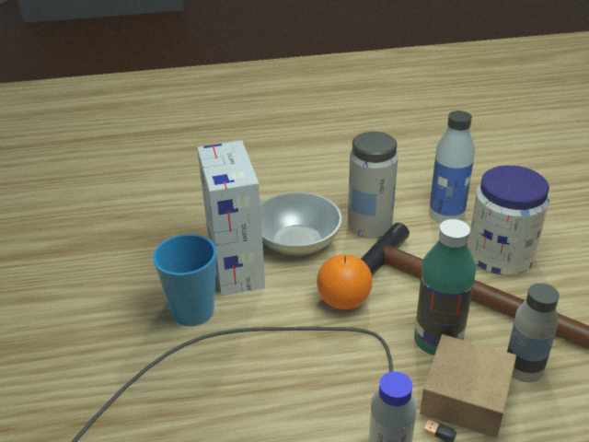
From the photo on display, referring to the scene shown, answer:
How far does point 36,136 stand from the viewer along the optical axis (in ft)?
3.919

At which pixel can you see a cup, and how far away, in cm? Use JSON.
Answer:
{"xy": [190, 286], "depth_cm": 77.6}

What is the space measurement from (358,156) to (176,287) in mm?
285

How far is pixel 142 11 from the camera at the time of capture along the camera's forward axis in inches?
147.43

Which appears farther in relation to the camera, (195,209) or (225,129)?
(225,129)

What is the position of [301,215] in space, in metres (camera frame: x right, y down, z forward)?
(0.010, -0.007, 0.975)

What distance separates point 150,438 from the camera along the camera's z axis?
699 millimetres

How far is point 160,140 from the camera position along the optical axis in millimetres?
1176

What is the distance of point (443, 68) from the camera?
137.8 cm

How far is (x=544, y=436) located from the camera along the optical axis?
69.2 cm

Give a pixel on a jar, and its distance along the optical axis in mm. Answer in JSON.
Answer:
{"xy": [508, 219], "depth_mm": 826}

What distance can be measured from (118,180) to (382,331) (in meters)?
0.504

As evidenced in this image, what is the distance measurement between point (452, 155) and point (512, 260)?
0.156 m

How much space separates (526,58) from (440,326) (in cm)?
85.5

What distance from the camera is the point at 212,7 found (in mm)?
3811

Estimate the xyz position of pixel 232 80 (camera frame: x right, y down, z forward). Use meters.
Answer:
(-0.122, -0.276, 1.355)

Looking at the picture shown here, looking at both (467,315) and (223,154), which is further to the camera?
(223,154)

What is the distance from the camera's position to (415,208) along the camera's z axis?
100.4 centimetres

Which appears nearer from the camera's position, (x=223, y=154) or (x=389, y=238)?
(x=223, y=154)
